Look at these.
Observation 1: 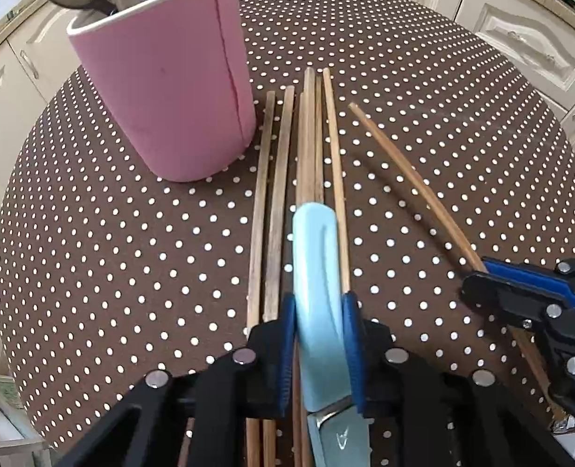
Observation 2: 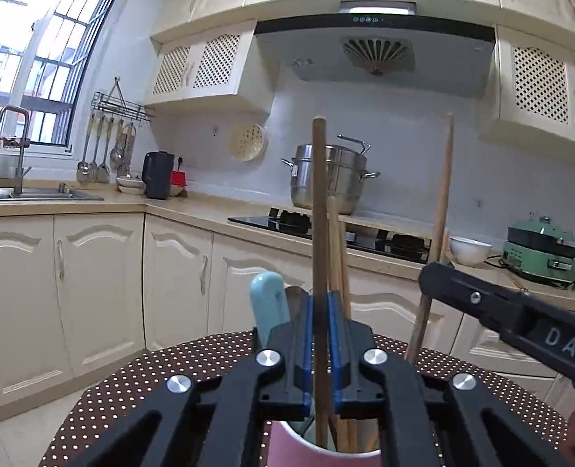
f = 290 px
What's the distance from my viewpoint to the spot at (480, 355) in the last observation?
about 24 in
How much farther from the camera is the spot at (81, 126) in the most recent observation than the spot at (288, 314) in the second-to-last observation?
43 in
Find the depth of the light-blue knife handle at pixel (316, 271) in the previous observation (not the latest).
about 5 in
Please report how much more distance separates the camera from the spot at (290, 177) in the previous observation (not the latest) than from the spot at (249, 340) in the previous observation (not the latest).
about 2 in
